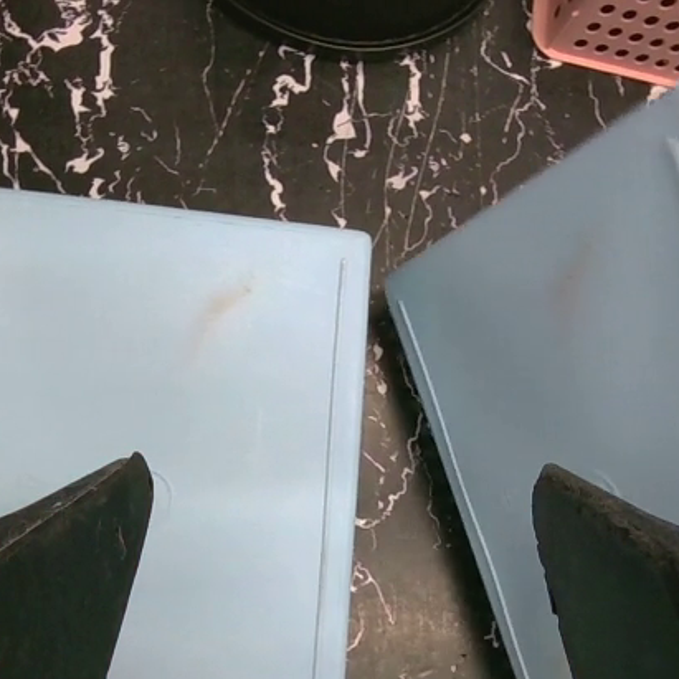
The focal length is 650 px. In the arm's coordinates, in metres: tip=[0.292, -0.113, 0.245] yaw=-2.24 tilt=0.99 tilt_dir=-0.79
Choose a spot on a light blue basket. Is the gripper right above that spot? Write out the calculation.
Light blue basket: at (658, 324)
Where the gripper would land: (282, 471)
Error right in the image ~ 0.123 m
Error up in the image ~ 0.053 m
Image right, in the arm's axes = (cos(yaw), sin(yaw)) = (cos(-2.24), sin(-2.24)) = (-0.620, -0.784)
Image up, in the arm's axes = (-sin(yaw), cos(yaw)) = (0.784, -0.620)
Move = error right * image right + error up * image up = 0.123 * (-0.620, -0.784) + 0.053 * (0.784, -0.620) = (-0.035, -0.129) m
Target = tip + move = (0.292, -0.113) + (-0.035, -0.129) = (0.257, -0.242) m
Length of the move = sqrt((-0.035)**2 + (-0.129)**2) = 0.134 m
Lined up (within 0.02 m)? 0.134 >= 0.02, so no
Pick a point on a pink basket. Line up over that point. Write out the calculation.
Pink basket: at (653, 38)
Where the gripper would land: (282, 471)
Error right in the image ~ 0.235 m
Error up in the image ~ 0.275 m
Image right, in the arm's axes = (cos(yaw), sin(yaw)) = (cos(-2.24), sin(-2.24)) = (-0.620, -0.784)
Image up, in the arm's axes = (-sin(yaw), cos(yaw)) = (0.784, -0.620)
Move = error right * image right + error up * image up = 0.235 * (-0.620, -0.784) + 0.275 * (0.784, -0.620) = (0.070, -0.355) m
Target = tip + move = (0.292, -0.113) + (0.070, -0.355) = (0.362, -0.468) m
Length of the move = sqrt(0.070**2 + (-0.355)**2) = 0.362 m
Lined up already (within 0.02 m)? 0.362 >= 0.02, so no
